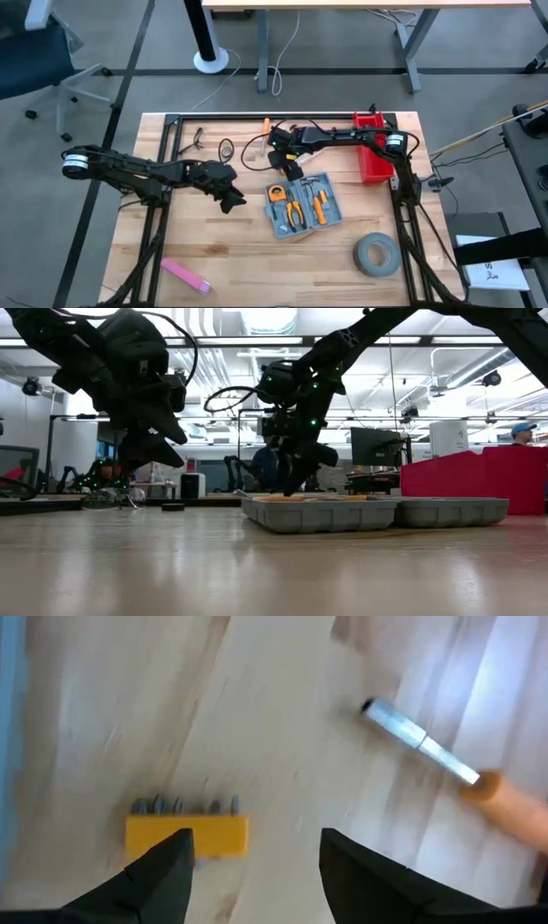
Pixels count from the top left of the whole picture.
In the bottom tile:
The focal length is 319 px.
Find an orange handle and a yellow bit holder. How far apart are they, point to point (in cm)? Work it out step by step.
Orange handle: at (512, 812), depth: about 16.8 cm
Yellow bit holder: at (219, 836), depth: about 12.6 cm
Offset in the image plane: about 15.4 cm
Depth offset = 16.8 - 12.6 = 4.2 cm
Total distance = sqrt(offset in the image plane^2 + depth offset^2) = sqrt(15.4^2 + 4.2^2) = 16.0 cm
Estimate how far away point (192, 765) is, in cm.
13.7
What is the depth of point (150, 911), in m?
0.064
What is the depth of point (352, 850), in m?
0.087
